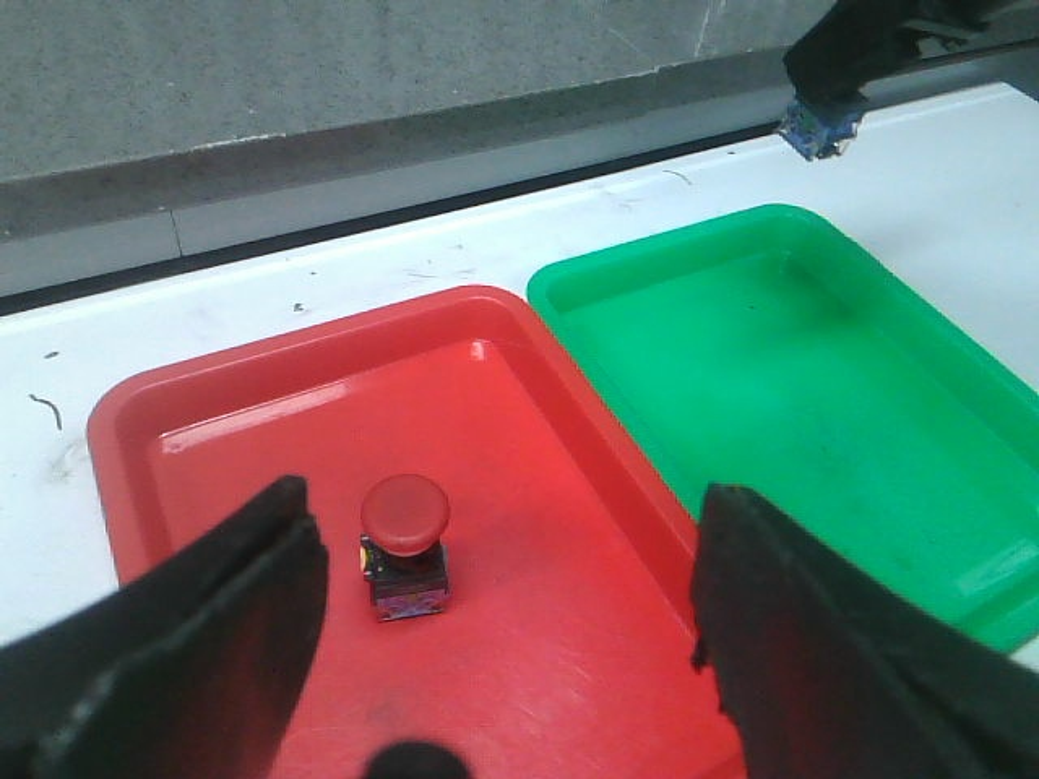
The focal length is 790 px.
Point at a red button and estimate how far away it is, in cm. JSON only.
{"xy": [406, 510], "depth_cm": 34.2}
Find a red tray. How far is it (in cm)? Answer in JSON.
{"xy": [549, 672], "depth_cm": 37.6}
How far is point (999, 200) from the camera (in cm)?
71.7
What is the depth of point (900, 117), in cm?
81.0
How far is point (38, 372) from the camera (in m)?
0.476
